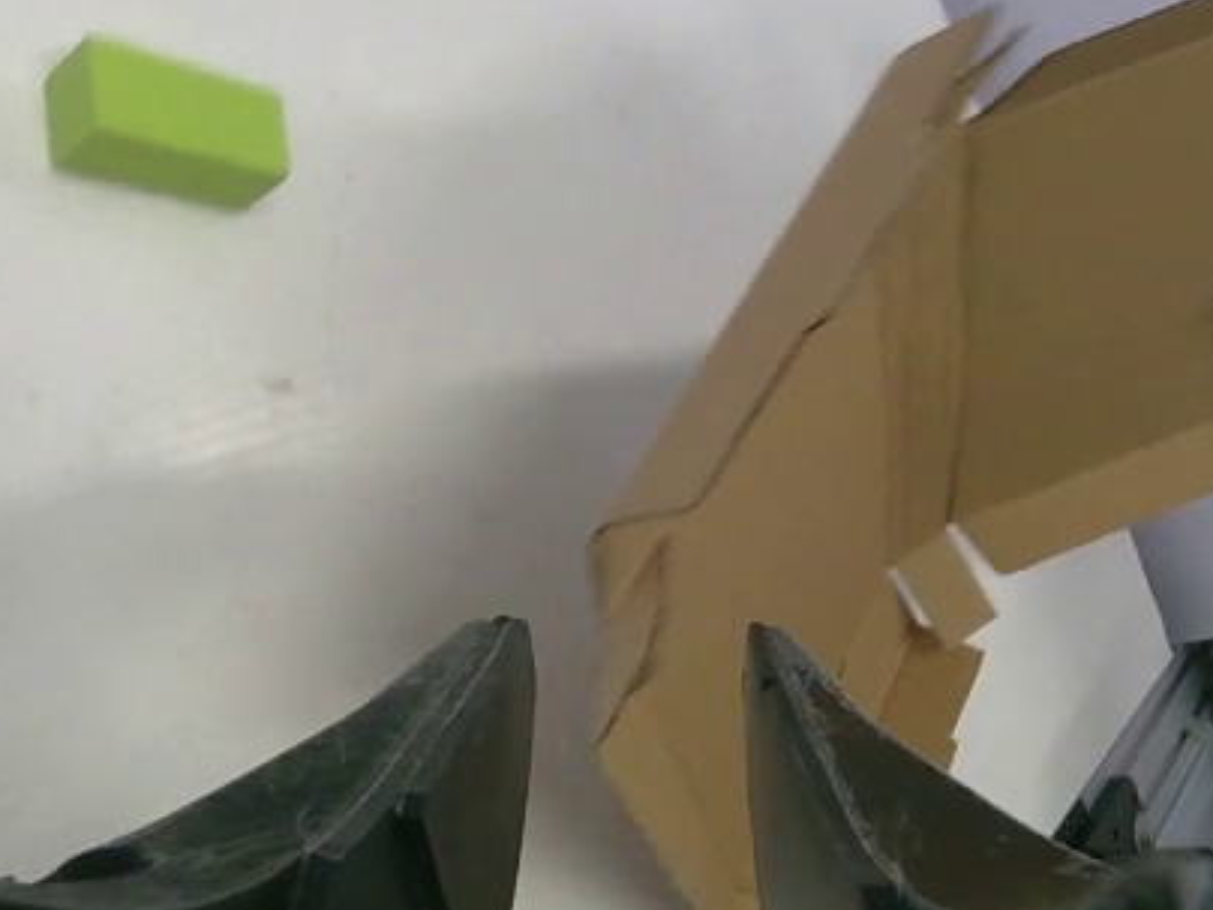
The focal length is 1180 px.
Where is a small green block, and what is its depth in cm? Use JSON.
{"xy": [148, 121], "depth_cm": 27.7}
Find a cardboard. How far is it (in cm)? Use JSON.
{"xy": [995, 340], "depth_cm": 35.1}
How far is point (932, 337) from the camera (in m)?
0.335
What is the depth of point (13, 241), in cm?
27.0
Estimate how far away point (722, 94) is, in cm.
52.6
